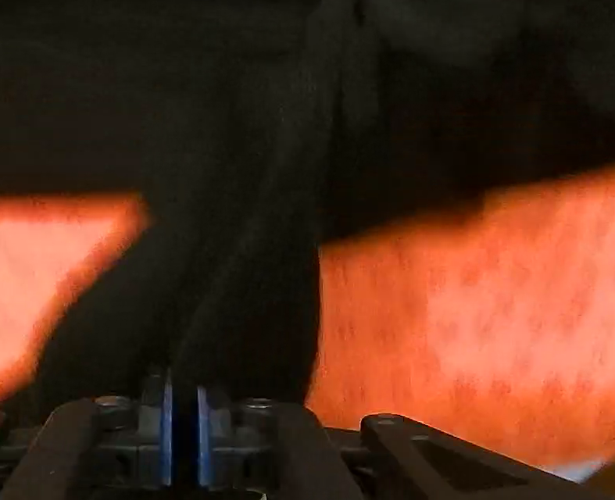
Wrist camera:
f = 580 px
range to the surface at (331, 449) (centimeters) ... 8.9
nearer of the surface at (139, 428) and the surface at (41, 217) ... surface at (139, 428)
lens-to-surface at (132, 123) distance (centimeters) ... 28.2
